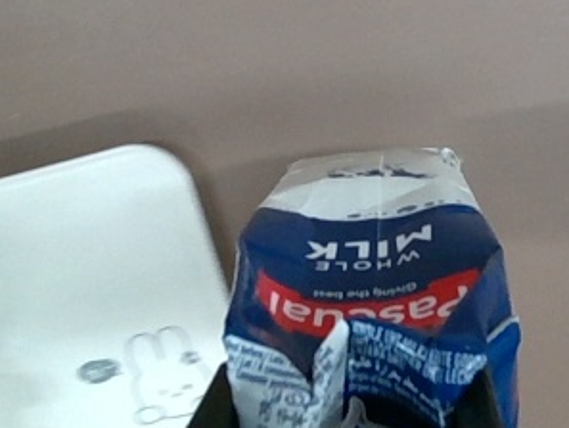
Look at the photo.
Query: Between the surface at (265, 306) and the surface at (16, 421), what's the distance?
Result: 439 millimeters
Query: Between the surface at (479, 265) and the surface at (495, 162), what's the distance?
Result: 287 millimeters
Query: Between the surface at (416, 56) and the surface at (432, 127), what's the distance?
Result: 43 millimeters
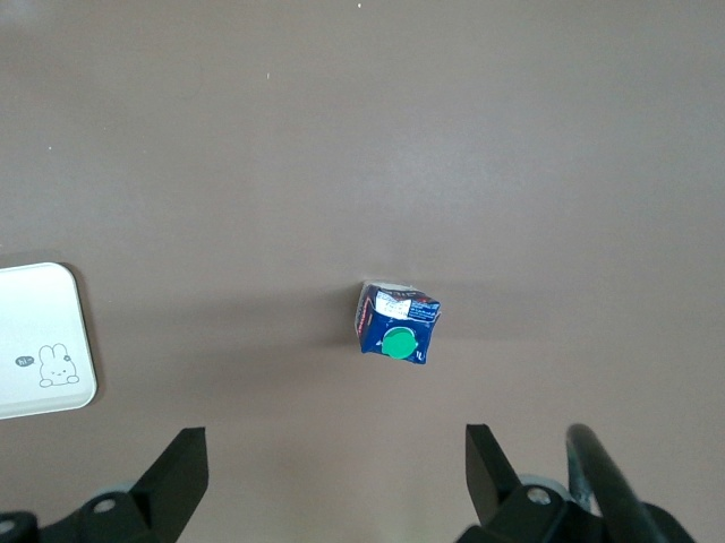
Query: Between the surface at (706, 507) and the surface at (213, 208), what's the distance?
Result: 875 millimeters
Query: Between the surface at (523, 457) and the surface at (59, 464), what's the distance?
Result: 714 millimeters
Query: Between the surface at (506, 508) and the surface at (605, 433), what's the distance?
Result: 680 millimeters
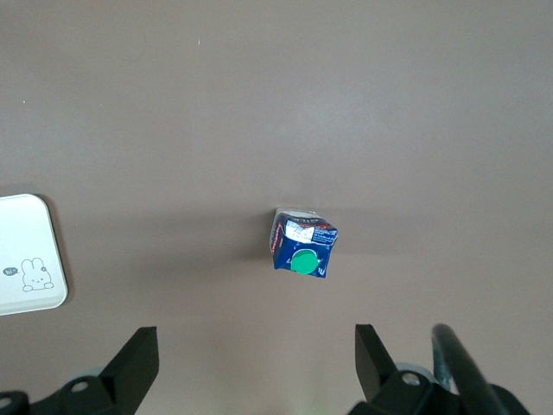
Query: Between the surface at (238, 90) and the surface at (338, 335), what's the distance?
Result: 494 millimeters
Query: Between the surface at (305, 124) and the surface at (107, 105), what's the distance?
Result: 350 millimeters
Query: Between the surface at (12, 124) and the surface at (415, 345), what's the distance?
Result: 856 millimeters
